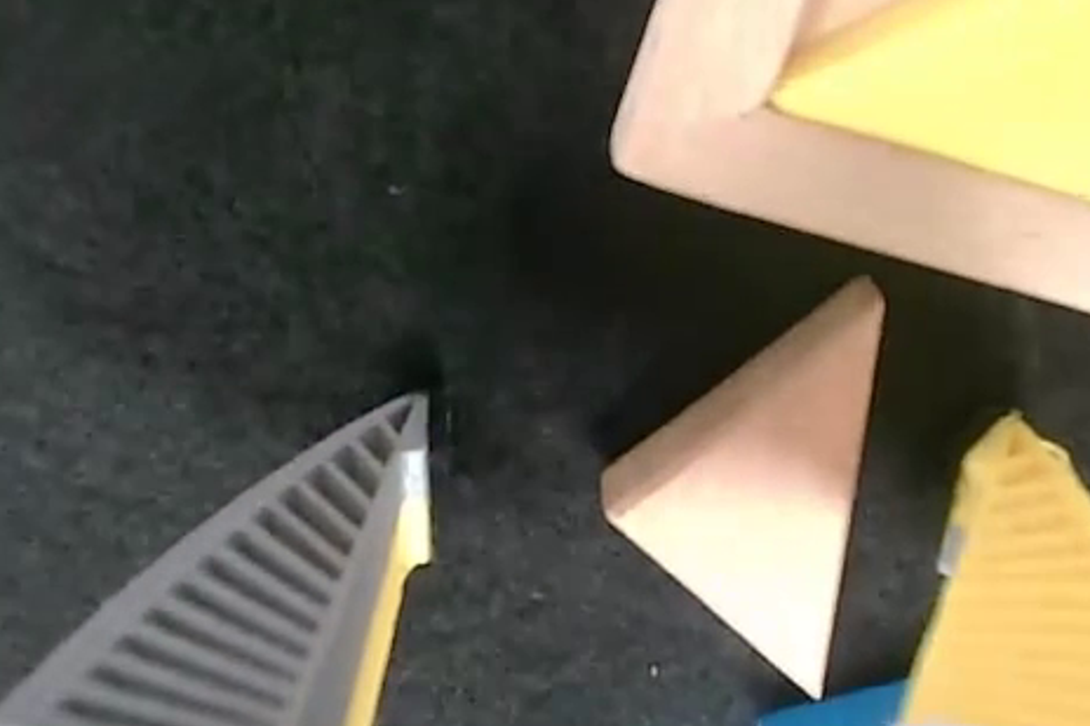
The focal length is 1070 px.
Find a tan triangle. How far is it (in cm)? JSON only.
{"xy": [736, 496], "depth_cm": 10.8}
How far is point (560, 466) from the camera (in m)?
0.113
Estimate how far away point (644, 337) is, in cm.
10.7
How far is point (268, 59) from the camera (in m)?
0.096
